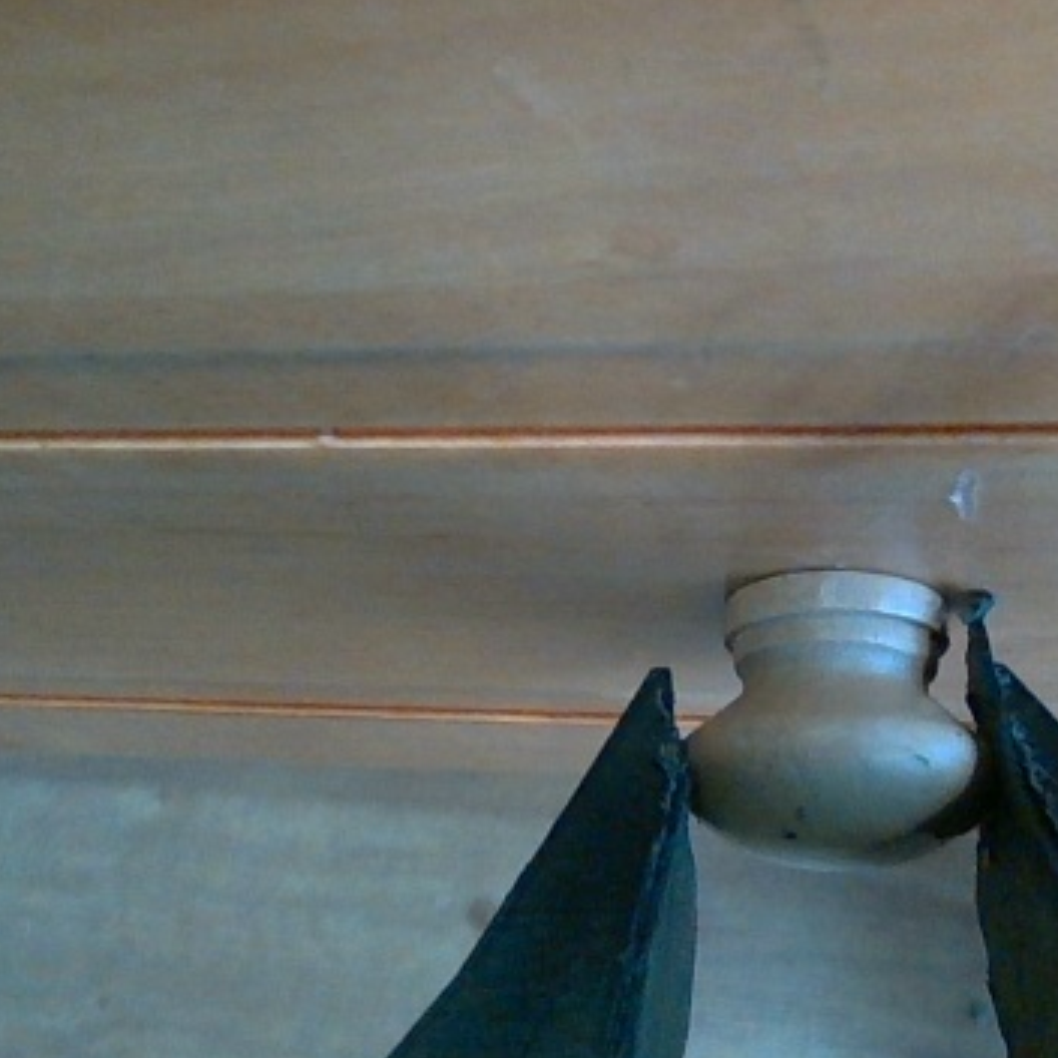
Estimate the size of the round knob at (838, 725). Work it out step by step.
True span ≈ 2.1 cm
Endpoints: (838, 569), (838, 864)
Span in the image = 864 - 569 = 295 px
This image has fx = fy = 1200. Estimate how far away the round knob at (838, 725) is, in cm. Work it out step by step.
Distance = focal length · true span / span in the image = 1200 · 2.1 / 295 = 8.5 cm
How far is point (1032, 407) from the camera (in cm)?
6.8
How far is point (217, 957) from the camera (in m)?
0.42
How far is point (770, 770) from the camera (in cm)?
8.4
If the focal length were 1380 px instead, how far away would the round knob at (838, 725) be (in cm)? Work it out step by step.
Distance = focal length · true span / span in the image = 1380 · 2.1 / 295 = 9.8 cm
